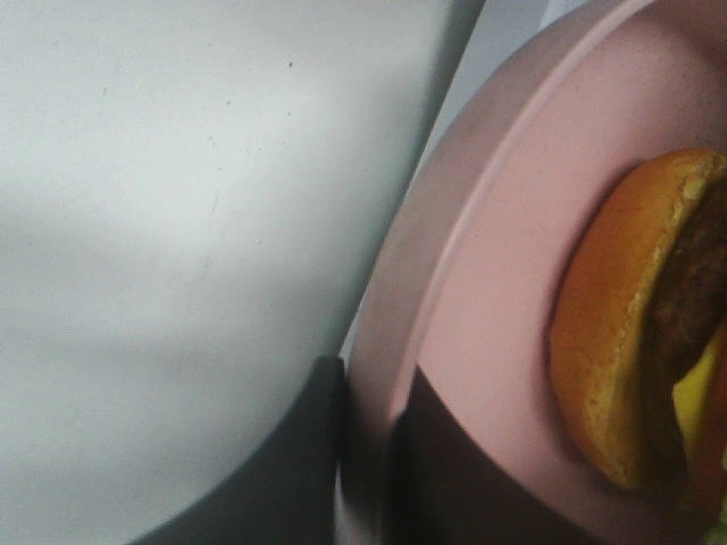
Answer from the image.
what is distance of the surface at (157,390) to the camera
[inches] Roughly is fine. Leave out the unit.
7
Please tell me the depth of the surface at (508,361) as seen from the camera. [inches] Roughly is fine. Leave out the unit.
6
Check the photo: how much farther is the surface at (350,214) than the surface at (704,458)? [inches] Roughly is fine. Leave out the unit.
2
Order the surface at (541,68) and the surface at (298,480) by distance to the camera: which is closest?
surface at (298,480)
If I'm looking through this camera, how far away is the surface at (67,249)? [inches] Roughly is fine. Leave out the unit.
6
Any idea how far the surface at (298,480) is from the surface at (508,361)? [inches] Roughly is fine. Leave out the unit.
4
